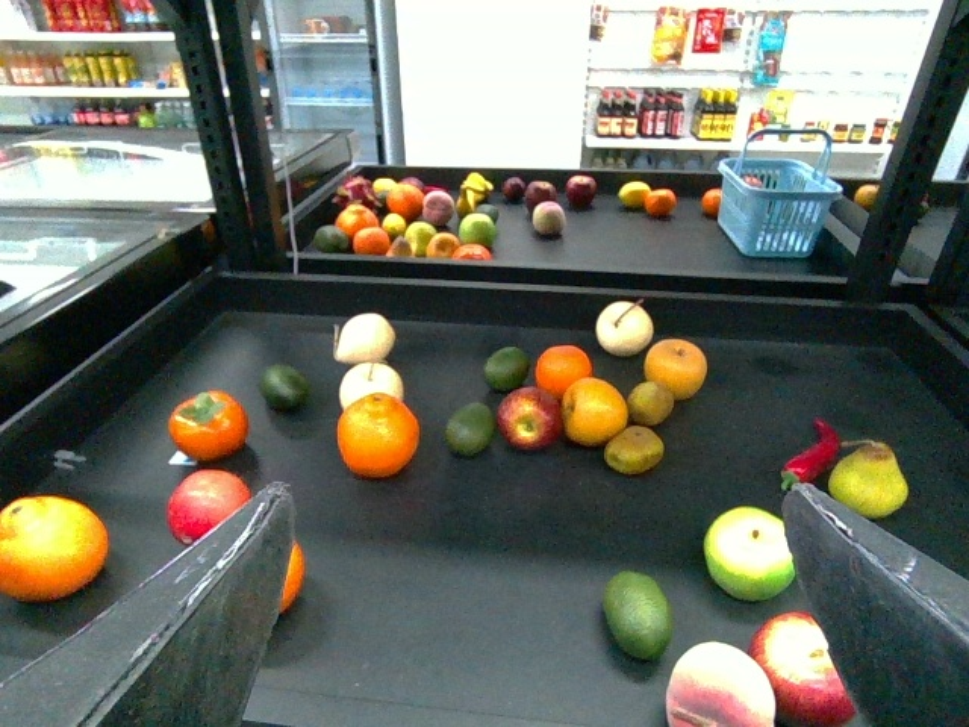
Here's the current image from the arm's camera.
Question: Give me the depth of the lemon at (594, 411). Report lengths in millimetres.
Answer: 753 millimetres

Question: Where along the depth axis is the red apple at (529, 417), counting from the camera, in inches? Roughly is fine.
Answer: 30 inches

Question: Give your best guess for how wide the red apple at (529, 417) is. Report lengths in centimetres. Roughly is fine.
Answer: 8 centimetres

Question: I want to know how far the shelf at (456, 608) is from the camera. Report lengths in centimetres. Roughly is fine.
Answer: 58 centimetres

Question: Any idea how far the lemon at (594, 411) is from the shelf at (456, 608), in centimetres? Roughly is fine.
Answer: 30 centimetres

